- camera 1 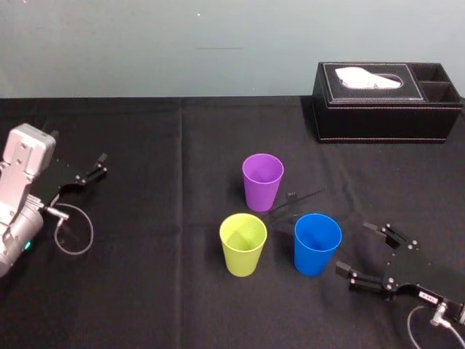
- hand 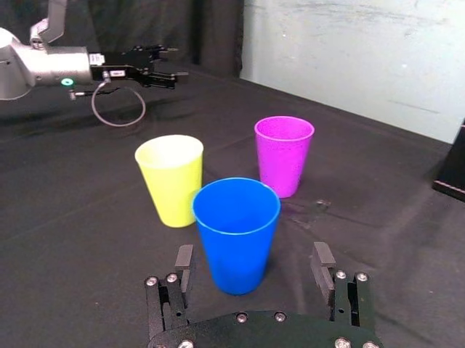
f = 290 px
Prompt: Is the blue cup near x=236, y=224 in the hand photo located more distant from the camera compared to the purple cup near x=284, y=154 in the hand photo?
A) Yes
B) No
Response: B

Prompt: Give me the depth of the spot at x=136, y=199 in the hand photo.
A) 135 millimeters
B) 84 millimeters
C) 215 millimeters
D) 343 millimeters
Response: D

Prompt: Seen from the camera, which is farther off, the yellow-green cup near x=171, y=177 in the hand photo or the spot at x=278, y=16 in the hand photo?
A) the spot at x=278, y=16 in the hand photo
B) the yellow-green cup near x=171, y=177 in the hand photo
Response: A

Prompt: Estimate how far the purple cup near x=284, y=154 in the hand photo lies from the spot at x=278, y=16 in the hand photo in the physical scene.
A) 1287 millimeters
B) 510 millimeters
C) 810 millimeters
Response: C

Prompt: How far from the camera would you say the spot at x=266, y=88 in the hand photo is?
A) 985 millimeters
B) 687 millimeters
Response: B

